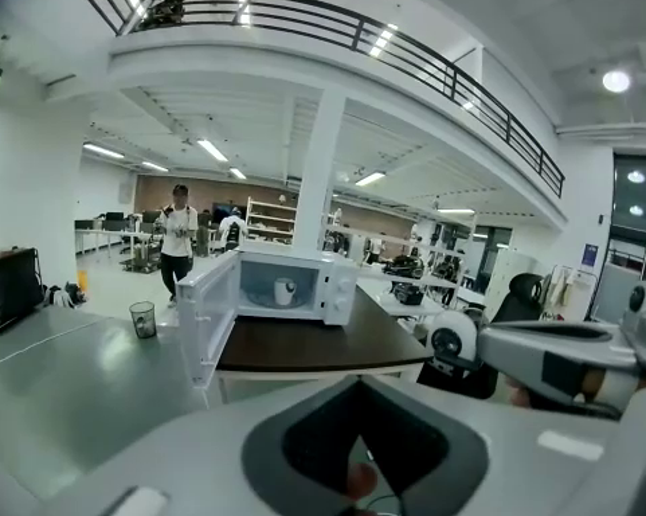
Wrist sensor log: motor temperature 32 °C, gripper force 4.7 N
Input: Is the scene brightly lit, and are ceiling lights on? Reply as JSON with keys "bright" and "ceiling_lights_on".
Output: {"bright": true, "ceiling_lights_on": true}
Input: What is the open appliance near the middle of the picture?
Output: It is a microwave with its door open.
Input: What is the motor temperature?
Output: 32 °C
Input: depth of the cup seen at [285, 290]
Output: 0.74 m
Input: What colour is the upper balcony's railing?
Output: The balcony railing is black.
Input: Distance from camera: which is greater, point [523, 147] or point [382, 109]?
Output: point [523, 147]
